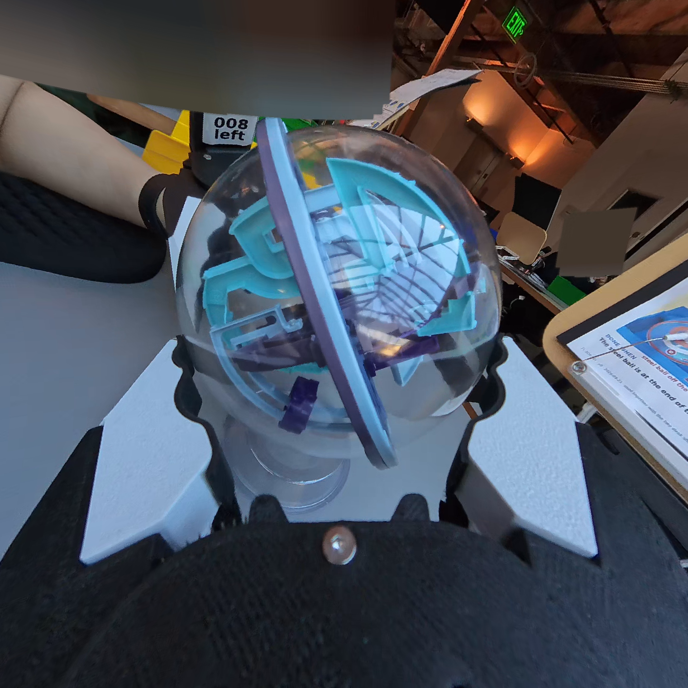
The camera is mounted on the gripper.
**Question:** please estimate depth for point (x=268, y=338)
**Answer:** About 3.6 in.

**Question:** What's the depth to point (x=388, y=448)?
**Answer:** It's about 3.6 in away.

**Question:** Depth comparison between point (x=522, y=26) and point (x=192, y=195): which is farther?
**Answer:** Point (x=522, y=26), I'd say.

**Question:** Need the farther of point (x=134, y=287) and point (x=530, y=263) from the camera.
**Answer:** Point (x=530, y=263) is further.

